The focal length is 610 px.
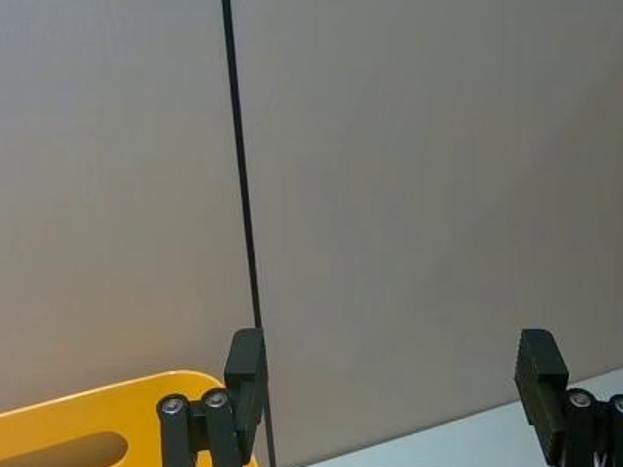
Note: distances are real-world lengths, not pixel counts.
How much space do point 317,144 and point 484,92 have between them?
0.325ft

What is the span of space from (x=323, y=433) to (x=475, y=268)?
16.0cm

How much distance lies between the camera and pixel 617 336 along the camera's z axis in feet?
1.59

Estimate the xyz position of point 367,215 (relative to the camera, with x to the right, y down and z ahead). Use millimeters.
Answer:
(32, -10, 350)

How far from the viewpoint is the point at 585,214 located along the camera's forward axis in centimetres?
40.2

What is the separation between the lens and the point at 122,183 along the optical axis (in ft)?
0.98

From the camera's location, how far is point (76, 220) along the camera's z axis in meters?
0.30

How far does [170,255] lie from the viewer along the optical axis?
0.33 meters

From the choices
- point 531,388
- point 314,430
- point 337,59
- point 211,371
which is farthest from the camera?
point 314,430

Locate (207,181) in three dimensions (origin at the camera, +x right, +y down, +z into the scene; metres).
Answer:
(-0.052, -0.026, 0.312)

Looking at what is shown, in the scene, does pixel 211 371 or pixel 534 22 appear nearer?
pixel 534 22

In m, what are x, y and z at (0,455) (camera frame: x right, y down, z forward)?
(-0.168, 0.120, 0.341)

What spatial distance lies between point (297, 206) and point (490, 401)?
0.26 m

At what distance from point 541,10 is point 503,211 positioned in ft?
0.41

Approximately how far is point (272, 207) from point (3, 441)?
0.630 ft

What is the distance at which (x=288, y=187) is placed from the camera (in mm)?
327

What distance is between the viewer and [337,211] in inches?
13.52

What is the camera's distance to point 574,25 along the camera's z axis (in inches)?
12.83

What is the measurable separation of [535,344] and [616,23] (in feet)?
0.85

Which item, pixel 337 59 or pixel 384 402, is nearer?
pixel 337 59

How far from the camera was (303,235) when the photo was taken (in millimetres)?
345

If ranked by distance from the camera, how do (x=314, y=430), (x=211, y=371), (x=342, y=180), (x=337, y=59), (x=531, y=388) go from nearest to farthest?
(x=531, y=388) < (x=337, y=59) < (x=342, y=180) < (x=211, y=371) < (x=314, y=430)

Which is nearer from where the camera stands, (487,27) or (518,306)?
(487,27)
